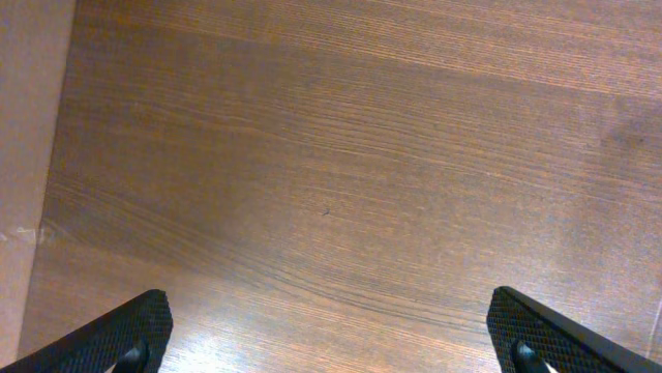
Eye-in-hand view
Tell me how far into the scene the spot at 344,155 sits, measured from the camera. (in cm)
36.9 cm
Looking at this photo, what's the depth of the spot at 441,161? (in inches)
14.0 in
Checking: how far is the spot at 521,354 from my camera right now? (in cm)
8.2 cm
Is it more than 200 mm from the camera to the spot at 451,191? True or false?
true
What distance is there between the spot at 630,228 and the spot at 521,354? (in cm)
35.0 cm
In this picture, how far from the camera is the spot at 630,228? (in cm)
32.9 cm
